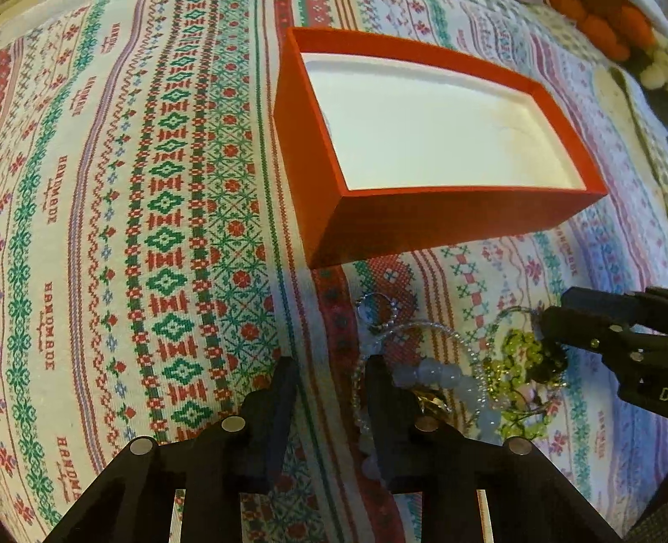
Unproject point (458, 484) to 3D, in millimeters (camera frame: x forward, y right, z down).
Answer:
(53, 29, 48)

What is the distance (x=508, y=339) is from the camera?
0.478ft

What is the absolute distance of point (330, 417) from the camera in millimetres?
120

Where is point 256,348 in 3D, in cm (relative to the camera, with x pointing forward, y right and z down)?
(12.2, -3.3, 2.9)

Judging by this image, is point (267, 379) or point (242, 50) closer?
point (267, 379)

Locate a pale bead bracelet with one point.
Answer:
[443, 376]

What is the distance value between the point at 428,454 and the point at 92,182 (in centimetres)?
19.3

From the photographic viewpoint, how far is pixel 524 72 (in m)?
0.220

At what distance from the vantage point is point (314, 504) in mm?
108

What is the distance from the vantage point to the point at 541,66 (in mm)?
227

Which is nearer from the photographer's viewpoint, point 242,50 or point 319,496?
point 319,496

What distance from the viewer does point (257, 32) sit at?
16.4cm

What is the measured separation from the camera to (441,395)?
0.134 meters

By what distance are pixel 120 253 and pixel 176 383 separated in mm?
66

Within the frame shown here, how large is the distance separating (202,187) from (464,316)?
146 mm

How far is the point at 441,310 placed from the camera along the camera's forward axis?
141mm

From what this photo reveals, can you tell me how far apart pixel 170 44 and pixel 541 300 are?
0.318 metres
